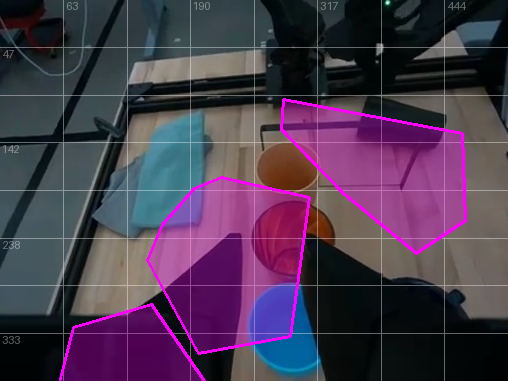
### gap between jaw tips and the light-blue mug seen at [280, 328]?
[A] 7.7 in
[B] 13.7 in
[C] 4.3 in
[B]

